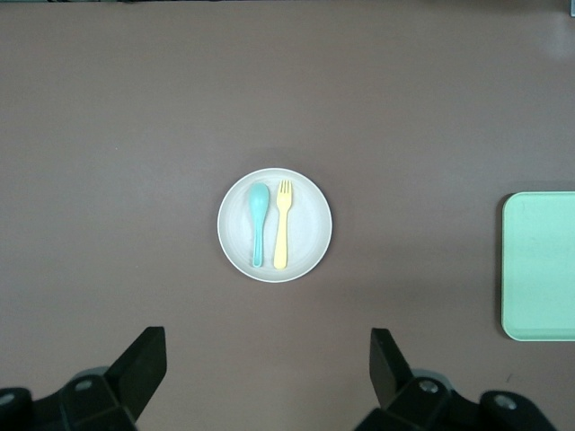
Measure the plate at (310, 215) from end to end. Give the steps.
Actual span ≈ 20.0 cm
Opposite edges: (274, 168), (274, 282)
Apparent span = 282 - 168 = 114 px
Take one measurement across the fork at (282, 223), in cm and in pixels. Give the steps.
Actual span ≈ 15.6 cm
Opposite edges: (280, 269), (285, 180)
Apparent span = √((285 - 280)² + (269 - 180)²) = 89 px
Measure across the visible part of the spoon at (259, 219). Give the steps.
Actual span ≈ 14.7 cm
Opposite edges: (259, 183), (259, 267)
Apparent span = 267 - 183 = 84 px
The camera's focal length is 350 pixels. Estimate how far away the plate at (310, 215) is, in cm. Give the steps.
Depth = focal length × actual span / apparent span = 350 × 20.0 / 114 = 61.4 cm
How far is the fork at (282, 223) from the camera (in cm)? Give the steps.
Depth = focal length × actual span / apparent span = 350 × 15.6 / 89 = 61.3 cm
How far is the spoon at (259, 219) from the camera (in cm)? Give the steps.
Depth = focal length × actual span / apparent span = 350 × 14.7 / 84 = 61.2 cm
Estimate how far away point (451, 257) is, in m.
0.616
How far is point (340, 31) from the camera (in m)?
0.610
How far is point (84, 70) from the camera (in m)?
0.617
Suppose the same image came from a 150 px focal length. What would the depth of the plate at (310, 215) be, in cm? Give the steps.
Depth = focal length × actual span / apparent span = 150 × 20.0 / 114 = 26.3 cm
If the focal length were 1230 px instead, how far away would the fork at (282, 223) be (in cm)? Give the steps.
Depth = focal length × actual span / apparent span = 1230 × 15.6 / 89 = 215.6 cm
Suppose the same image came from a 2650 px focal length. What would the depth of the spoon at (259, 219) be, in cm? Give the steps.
Depth = focal length × actual span / apparent span = 2650 × 14.7 / 84 = 463.8 cm
